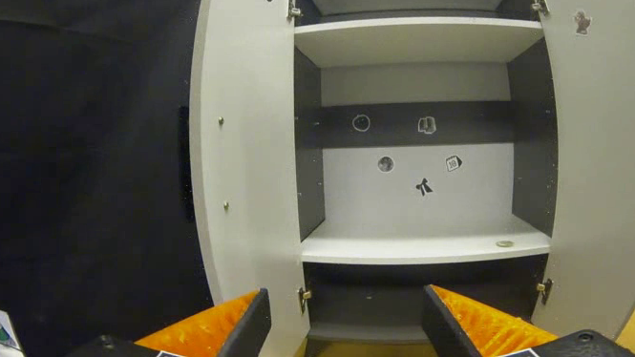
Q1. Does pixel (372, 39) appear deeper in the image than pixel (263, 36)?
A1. yes

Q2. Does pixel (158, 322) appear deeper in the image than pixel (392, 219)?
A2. yes

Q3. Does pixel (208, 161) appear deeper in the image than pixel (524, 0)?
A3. no

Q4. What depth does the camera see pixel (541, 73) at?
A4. 43.5 centimetres

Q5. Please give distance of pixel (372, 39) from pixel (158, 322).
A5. 119.1 centimetres

